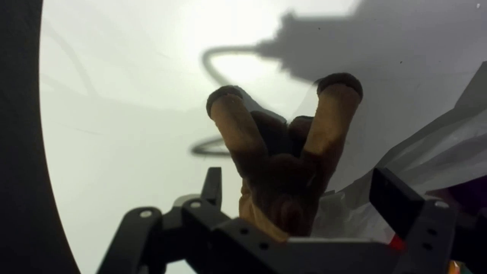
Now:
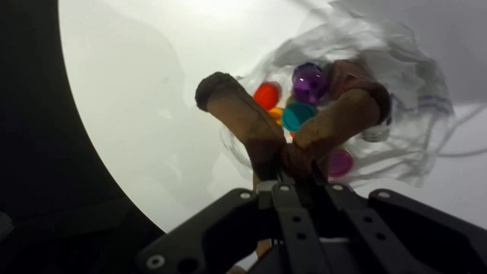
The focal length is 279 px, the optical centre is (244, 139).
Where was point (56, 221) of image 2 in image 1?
out of view
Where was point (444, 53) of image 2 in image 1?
out of view
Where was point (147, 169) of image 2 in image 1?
out of view
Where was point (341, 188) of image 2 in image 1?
on the gripper
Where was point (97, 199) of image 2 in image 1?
out of view
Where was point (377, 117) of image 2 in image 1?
moved
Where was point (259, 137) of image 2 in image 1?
moved
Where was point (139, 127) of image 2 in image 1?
out of view
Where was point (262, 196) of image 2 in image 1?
on the gripper
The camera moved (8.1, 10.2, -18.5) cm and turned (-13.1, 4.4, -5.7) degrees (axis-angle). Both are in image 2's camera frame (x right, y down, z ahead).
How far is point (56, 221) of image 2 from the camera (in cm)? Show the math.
Match in image 1: out of view, so can't triangulate
Depth by eye ≈ 179.8 cm
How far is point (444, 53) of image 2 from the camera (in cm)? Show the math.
Match in image 1: out of view, so can't triangulate
Depth by eye ≈ 39.6 cm
